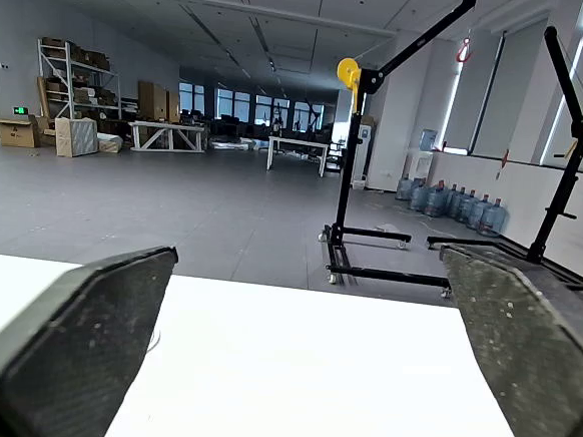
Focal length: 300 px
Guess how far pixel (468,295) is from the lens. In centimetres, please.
about 8.0 cm
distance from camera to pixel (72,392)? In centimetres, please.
about 5.3 cm
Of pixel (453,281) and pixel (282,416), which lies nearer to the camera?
pixel (453,281)
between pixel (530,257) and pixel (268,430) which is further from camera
pixel (530,257)
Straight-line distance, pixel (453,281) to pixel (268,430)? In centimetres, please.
about 20.5 cm
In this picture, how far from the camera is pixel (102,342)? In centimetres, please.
about 6.3 cm
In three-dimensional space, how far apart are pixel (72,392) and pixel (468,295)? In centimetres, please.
about 9.1 cm
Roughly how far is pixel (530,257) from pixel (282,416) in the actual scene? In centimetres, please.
about 231.2 cm
